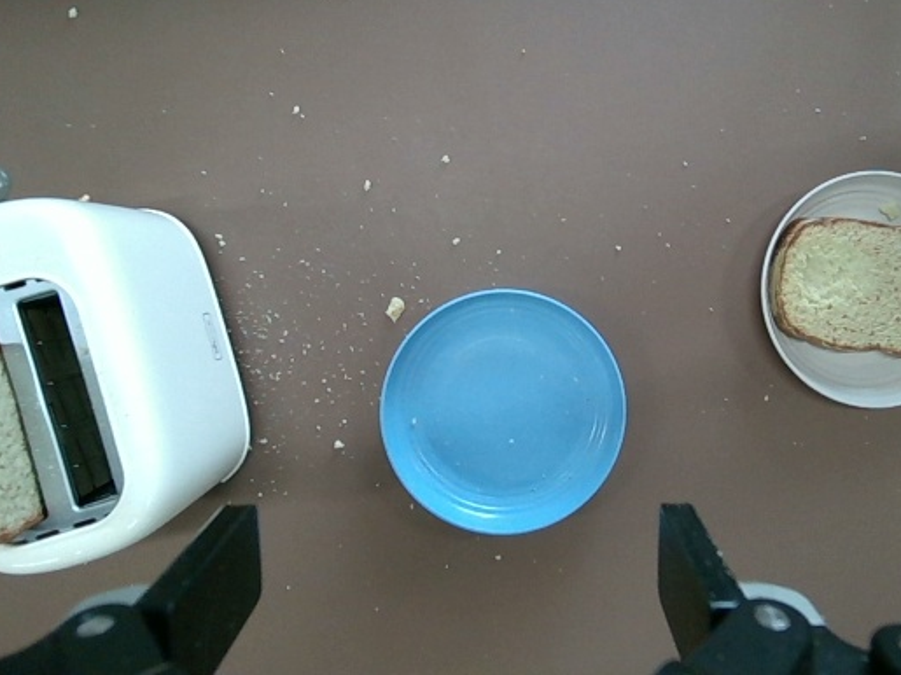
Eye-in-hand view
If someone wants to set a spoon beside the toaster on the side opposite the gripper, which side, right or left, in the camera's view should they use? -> left
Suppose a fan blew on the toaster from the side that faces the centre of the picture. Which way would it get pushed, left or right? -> left
